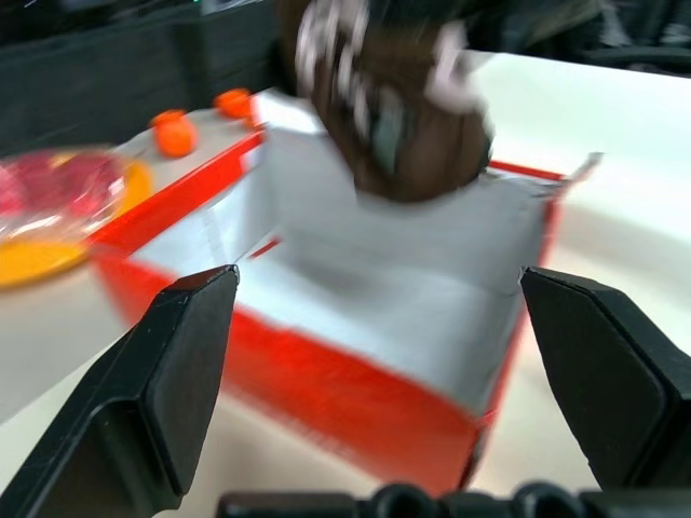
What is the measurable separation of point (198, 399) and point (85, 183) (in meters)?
0.340

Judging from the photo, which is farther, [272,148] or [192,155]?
[192,155]

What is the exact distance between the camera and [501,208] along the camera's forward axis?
232mm

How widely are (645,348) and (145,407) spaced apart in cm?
7.4

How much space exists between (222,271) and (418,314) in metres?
0.174

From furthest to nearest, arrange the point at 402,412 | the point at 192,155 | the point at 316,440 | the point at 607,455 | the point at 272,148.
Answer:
the point at 192,155
the point at 272,148
the point at 316,440
the point at 402,412
the point at 607,455

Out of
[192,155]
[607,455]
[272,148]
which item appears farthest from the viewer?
[192,155]

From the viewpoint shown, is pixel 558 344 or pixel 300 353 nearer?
pixel 558 344

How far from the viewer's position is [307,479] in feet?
0.592

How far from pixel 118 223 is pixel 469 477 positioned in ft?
0.646

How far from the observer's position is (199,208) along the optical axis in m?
0.255

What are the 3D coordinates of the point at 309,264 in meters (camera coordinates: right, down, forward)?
(-0.025, 0.003, 0.288)

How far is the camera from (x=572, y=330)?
0.082 m

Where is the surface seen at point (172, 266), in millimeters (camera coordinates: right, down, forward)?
(-102, 3, 248)

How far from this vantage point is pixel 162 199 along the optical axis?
232 millimetres

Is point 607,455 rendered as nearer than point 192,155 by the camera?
Yes

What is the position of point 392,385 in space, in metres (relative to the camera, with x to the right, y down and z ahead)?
(0.014, 0.038, 0.130)

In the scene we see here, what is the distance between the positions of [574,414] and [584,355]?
1.3 centimetres

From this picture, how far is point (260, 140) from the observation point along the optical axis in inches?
10.72

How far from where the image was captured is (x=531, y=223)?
0.747 ft

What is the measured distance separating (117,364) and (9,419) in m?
0.211

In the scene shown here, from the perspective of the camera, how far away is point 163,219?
0.775ft

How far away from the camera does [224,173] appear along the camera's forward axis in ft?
0.852
